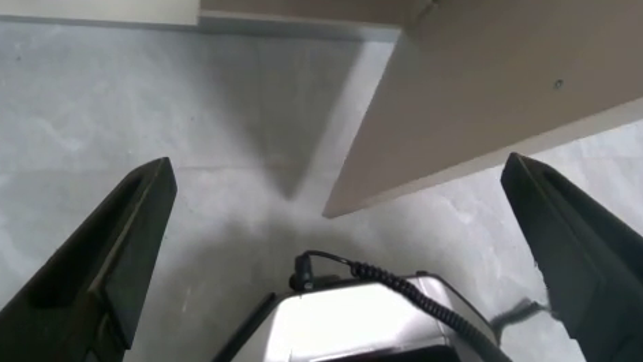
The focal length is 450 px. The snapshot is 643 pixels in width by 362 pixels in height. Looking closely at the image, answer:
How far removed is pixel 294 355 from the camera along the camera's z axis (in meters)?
0.569

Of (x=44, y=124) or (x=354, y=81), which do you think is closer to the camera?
(x=44, y=124)

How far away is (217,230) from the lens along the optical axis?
81.3 cm

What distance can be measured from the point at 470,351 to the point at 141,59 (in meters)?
0.762

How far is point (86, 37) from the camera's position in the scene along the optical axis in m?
0.805

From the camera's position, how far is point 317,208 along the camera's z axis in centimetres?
87.6

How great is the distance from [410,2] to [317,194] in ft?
1.325

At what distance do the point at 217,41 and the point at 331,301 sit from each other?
0.575m

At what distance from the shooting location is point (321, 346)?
0.582 metres

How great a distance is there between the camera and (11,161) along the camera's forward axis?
730 mm

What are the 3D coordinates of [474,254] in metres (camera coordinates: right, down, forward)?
(0.331, 0.160, 0.965)

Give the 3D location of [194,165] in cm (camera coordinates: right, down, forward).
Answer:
(-23.9, -2.8, 82.2)

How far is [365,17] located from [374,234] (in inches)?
16.84

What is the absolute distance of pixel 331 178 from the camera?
89.9cm

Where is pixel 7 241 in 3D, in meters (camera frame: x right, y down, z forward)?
(-0.521, 0.100, 0.708)

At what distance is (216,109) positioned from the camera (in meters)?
0.856

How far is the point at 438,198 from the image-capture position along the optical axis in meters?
0.965

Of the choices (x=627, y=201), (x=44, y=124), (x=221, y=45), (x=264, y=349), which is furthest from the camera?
(x=627, y=201)

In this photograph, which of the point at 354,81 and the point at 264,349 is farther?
the point at 354,81

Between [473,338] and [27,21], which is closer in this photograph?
[473,338]

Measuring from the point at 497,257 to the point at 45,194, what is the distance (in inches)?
35.70

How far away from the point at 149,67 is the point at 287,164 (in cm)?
32.0

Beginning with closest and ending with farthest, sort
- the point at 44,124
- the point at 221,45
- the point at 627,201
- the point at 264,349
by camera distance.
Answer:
the point at 264,349
the point at 44,124
the point at 221,45
the point at 627,201
